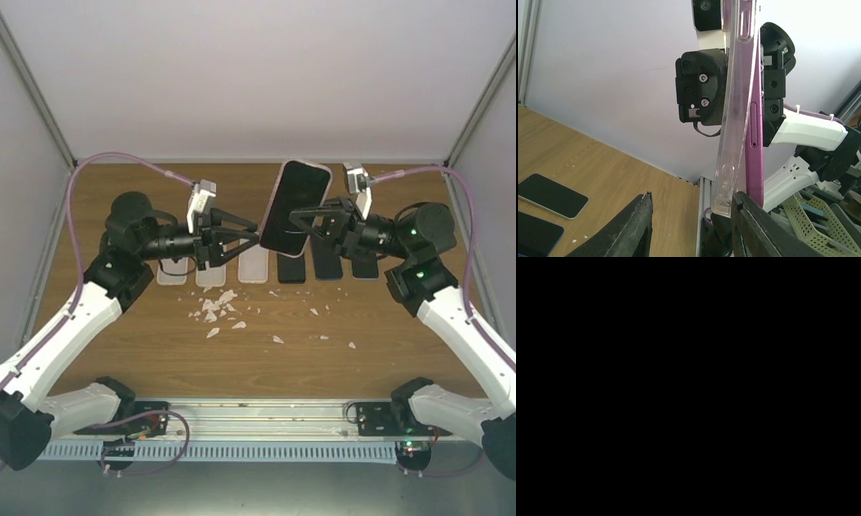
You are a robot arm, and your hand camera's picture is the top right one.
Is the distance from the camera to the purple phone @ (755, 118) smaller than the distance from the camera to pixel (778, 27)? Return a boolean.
True
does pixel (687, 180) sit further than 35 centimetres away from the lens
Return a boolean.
True
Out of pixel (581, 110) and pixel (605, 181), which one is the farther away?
Pixel (581, 110), by depth.
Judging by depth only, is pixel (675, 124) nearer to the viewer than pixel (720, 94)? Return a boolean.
False
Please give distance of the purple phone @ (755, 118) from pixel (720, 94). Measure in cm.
Looks like 8.0 centimetres.
